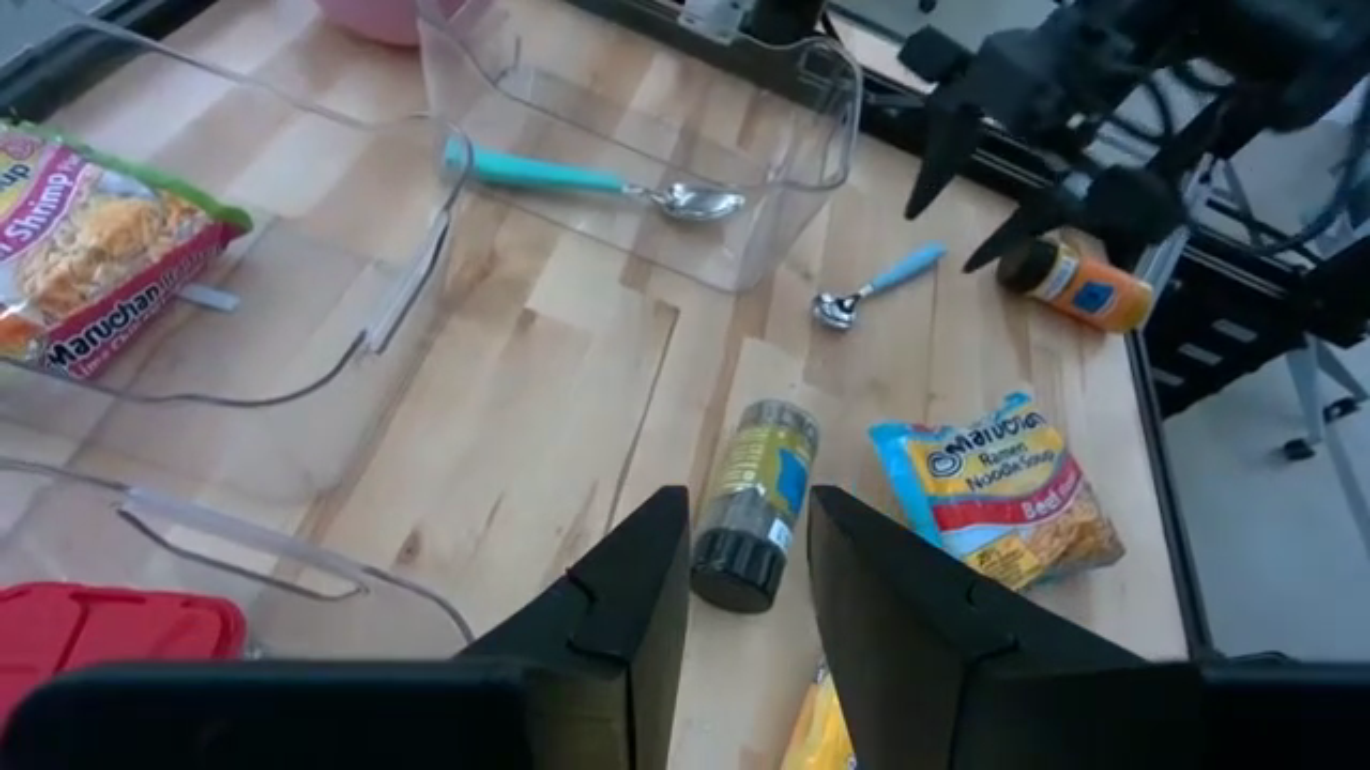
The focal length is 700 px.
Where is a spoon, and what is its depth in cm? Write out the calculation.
Position in the image: (688, 202)
Opposite edges: (471, 167), (737, 210)
Size in the image = sqrt((737 - 471)^2 + (210 - 167)^2) = 269 px
Actual size ≈ 18.5 cm
Distance from the camera = focal length * actual size / size in the image = 700 * 18.5 / 269 = 48.1 cm
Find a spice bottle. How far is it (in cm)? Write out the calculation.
Position in the image: (1097, 291)
Opposite edges: (1064, 311), (1085, 259)
Size in the image = sqrt((1085 - 1064)^2 + (311 - 259)^2) = 56 px
Actual size ≈ 4.2 cm
Distance from the camera = focal length * actual size / size in the image = 700 * 4.2 / 56 = 52.5 cm
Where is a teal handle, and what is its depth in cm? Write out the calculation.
Position in the image: (501, 170)
Opposite edges: (473, 163), (620, 190)
Size in the image = sqrt((620 - 473)^2 + (190 - 163)^2) = 149 px
Actual size ≈ 9.7 cm
Distance from the camera = focal length * actual size / size in the image = 700 * 9.7 / 149 = 45.6 cm
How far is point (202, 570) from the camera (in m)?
0.28
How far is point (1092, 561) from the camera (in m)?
0.40
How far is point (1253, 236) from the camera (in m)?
0.70
